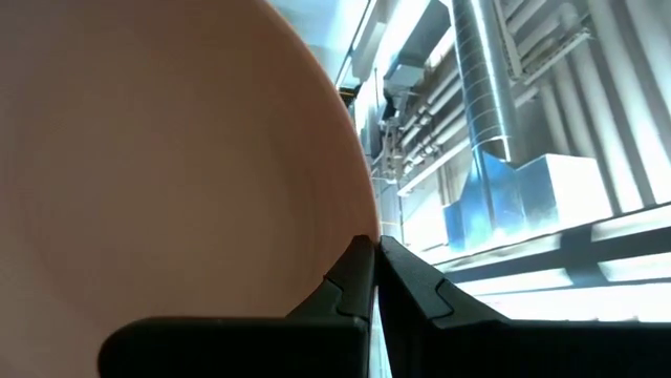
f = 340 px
From the lens, the spot at 652,96 is about 4.6 ft away.
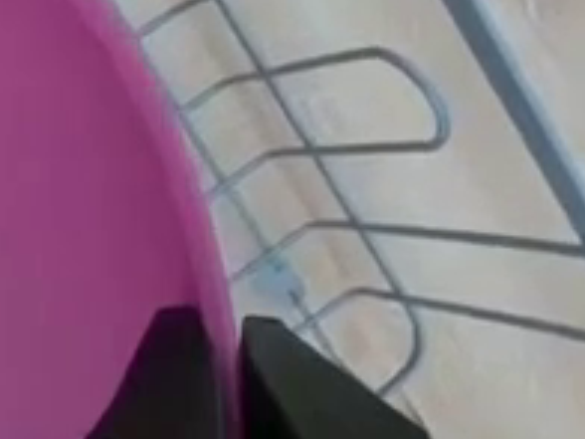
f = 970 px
From the lens, the spot at 487,407 is about 1.2 ft away.
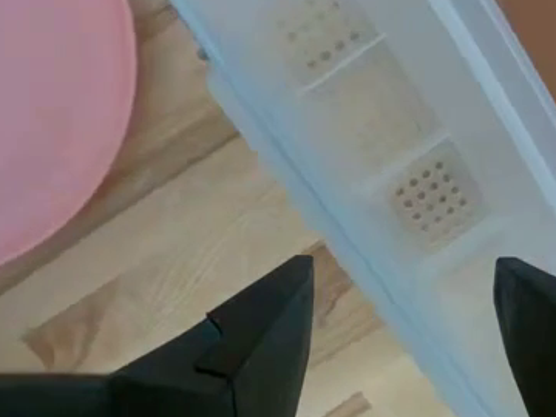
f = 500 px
From the lens, the spot at 119,257 is about 0.9 ft away.
